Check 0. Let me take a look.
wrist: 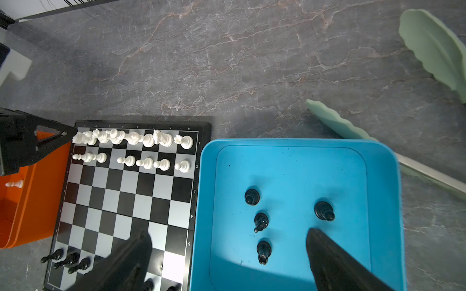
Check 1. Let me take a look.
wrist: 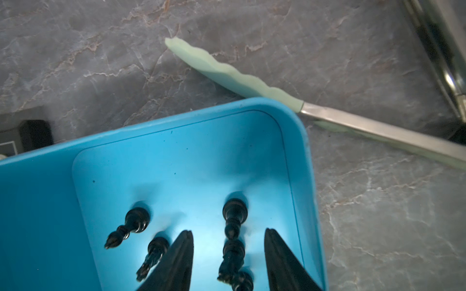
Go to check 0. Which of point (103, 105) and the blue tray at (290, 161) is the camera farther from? Point (103, 105), it's more distant.
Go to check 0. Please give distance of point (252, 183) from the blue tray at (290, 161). That's roughly 5.5 cm.
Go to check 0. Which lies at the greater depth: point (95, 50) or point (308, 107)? Probably point (95, 50).
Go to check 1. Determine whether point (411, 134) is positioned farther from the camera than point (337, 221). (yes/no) no
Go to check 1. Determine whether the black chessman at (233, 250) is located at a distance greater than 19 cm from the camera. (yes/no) no
